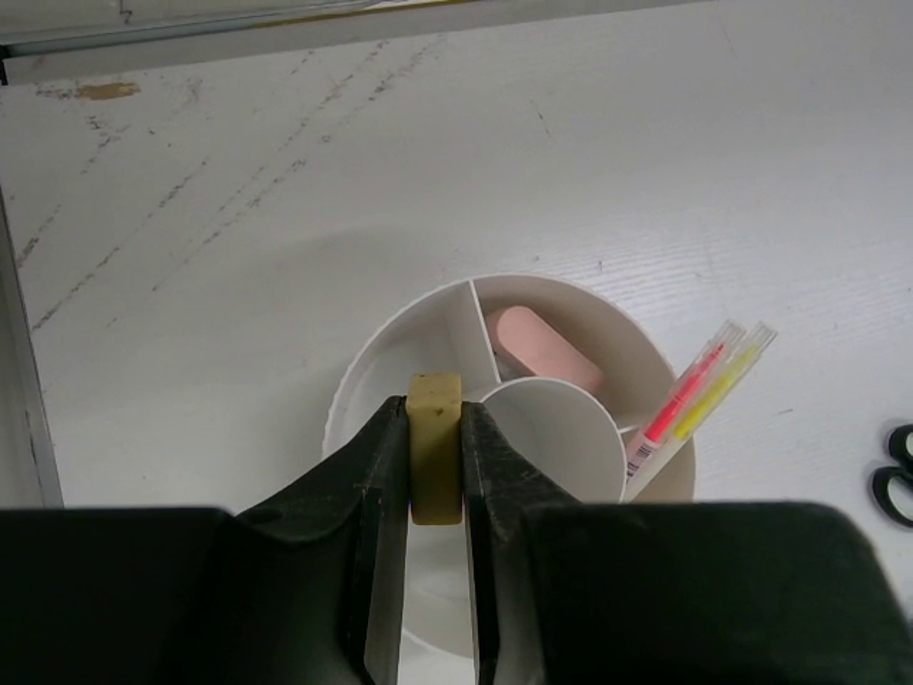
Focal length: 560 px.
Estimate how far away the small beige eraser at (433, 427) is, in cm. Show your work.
Physical span ≈ 3.7 cm
Edges: (433, 374), (433, 524)
Span in pixels = 524 − 374 = 150 px
Depth = focal length × physical span / span in pixels = 560 × 3.7 / 150 = 13.8 cm
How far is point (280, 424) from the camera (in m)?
0.29
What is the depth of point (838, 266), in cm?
35.9
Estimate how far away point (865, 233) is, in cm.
36.6
